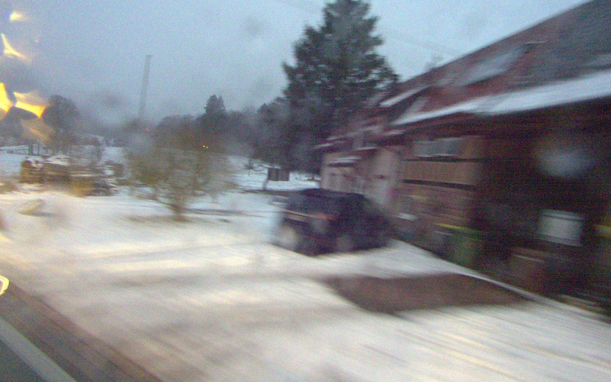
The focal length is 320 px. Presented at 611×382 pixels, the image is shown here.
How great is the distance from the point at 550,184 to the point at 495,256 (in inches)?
93.6

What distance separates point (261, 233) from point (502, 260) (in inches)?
275

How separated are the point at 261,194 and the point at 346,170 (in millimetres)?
9934

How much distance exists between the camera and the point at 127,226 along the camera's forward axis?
817 cm

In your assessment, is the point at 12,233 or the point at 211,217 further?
the point at 211,217

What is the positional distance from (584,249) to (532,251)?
958mm

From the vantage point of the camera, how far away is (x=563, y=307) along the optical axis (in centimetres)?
617

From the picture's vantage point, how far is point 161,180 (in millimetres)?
9378

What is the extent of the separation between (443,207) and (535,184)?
318cm

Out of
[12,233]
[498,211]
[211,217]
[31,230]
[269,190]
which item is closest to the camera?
[12,233]

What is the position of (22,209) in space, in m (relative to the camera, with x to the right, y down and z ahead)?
(-7.46, 0.47, 8.40)

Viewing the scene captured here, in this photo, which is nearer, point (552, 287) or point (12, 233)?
point (12, 233)

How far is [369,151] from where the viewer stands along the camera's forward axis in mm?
16315

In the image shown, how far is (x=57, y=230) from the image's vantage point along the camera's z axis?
6814 mm

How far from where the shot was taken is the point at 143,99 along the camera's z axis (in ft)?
61.4

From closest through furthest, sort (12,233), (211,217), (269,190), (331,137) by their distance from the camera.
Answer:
(12,233), (211,217), (331,137), (269,190)

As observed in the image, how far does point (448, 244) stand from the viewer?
9.81m

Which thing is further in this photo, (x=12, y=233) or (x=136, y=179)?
(x=136, y=179)

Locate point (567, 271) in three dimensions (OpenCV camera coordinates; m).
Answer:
(5.56, 1.64, 6.67)

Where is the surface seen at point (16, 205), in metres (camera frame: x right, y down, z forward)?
(-8.97, 0.43, 9.91)

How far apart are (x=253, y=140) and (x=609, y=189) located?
2524 centimetres

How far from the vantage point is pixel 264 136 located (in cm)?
2839

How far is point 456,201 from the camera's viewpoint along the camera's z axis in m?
10.6
